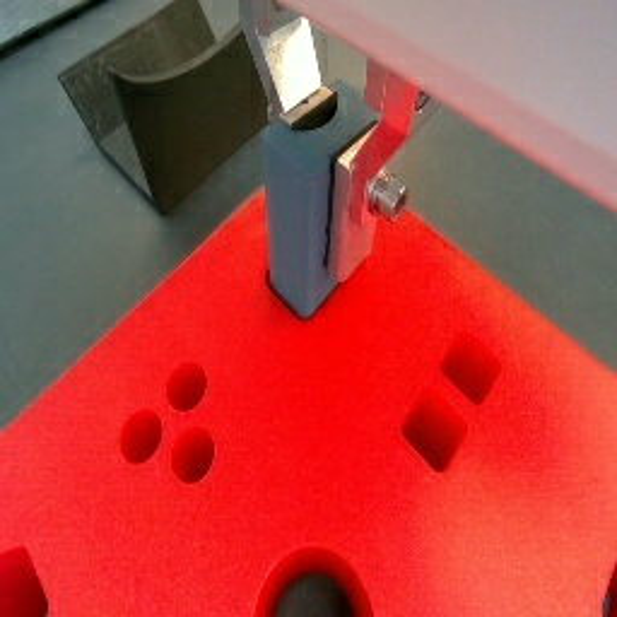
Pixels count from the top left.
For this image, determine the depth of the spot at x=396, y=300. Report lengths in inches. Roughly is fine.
6 in
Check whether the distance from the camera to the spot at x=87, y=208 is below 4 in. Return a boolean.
false
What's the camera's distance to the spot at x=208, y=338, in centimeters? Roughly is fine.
15 cm
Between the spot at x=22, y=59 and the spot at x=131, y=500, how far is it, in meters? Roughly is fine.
0.36 m
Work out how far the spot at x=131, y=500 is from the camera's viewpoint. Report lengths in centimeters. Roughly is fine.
12 cm
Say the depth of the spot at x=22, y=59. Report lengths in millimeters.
334 mm
